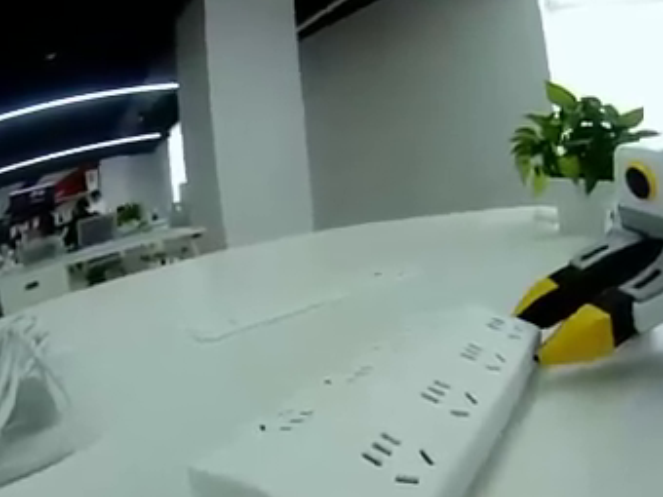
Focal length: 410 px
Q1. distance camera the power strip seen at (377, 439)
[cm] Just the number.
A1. 13.6

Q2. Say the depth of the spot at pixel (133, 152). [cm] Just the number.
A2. 544.5

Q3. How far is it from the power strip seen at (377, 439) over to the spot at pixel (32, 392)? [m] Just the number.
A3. 0.246

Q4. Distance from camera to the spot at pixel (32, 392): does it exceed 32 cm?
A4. No

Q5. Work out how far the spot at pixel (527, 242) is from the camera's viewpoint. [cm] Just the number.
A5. 73.4

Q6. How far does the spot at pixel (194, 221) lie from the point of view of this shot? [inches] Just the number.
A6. 123.0

